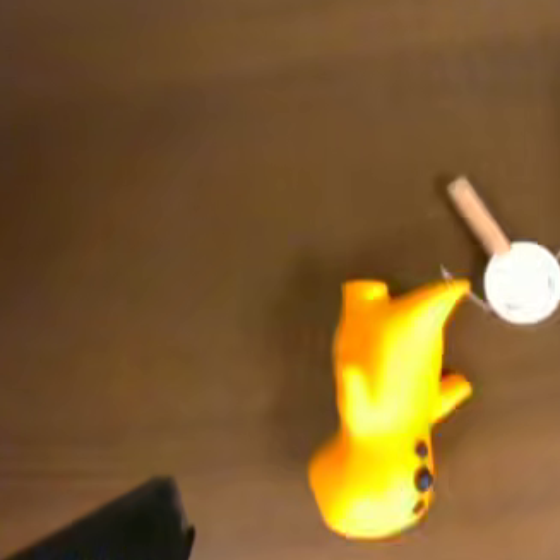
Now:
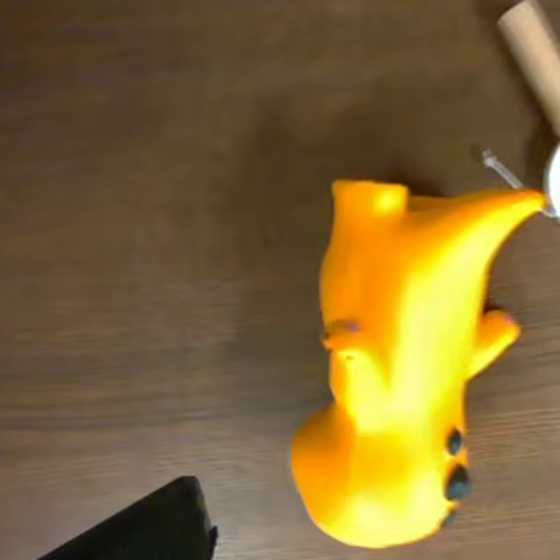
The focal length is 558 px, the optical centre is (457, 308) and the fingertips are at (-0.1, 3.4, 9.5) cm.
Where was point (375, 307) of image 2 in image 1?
[367, 353]
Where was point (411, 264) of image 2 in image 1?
[390, 327]
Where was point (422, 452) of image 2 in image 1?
[398, 455]
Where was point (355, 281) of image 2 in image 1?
[355, 338]
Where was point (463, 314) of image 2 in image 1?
[425, 359]
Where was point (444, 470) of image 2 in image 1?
[414, 469]
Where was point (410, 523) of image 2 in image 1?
[390, 509]
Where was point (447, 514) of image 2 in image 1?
[419, 505]
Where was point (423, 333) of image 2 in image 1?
[398, 369]
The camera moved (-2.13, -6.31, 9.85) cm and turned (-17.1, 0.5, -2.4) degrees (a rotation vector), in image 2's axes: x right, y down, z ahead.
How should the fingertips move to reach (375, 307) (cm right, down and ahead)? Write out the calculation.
Same point in image 1: (367, 353)
Lens distortion: small
With the camera's turn undone = (367, 353) rotated by (17.1, -0.5, 2.4) degrees = (362, 180)
Parallax in y = 180 - 307 = -127 px
Pixels from centre = 180 - 308 = -128 px
Depth = (focal length · move down - pixels from centre · move ahead) / parallax = (558 · (-6.31) - (-128) · 9.85) / (-127) = (-3520.98 - (-1260.8)) / (-127) = -2260.18 / (-127) = 17.8 cm
Right of the camera = (x - centre x) · depth / focal length = (375 - 457) · 17.8 / 558 = -2.6 cm
Down from the camera = (y - centre y) · depth / focal length = (307 - 308) · 17.8 / 558 = 0.0 cm
Offset = (right, down, depth) - fingertips = (-2.6, 0.0, 17.8) - (-0.1, 3.4, 9.5) = (-2.5, -3.4, 8.3) cm
Between the fingers? no
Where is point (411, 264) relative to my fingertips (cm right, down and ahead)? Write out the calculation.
Same point in image 1: (390, 327)
Lens distortion: small
With the camera's turn undone = (390, 327) rotated by (17.1, -0.5, 2.4) degrees = (385, 154)
Parallax in y = 154 - 264 = -110 px
Pixels from centre = 154 - 308 = -154 px
Depth = (focal length · move down - pixels from centre · move ahead) / parallax = (558 · (-6.31) - (-154) · 9.85) / (-110) = (-3520.98 - (-1516.9)) / (-110) = -2004.08 / (-110) = 18.2 cm
Right of the camera = (x - centre x) · depth / focal length = (411 - 457) · 18.2 / 558 = -1.5 cm
Down from the camera = (y - centre y) · depth / focal length = (264 - 308) · 18.2 / 558 = -1.4 cm
Offset = (right, down, depth) - fingertips = (-1.5, -1.4, 18.2) - (-0.1, 3.4, 9.5) = (-1.4, -4.8, 8.7) cm
Between the fingers? no
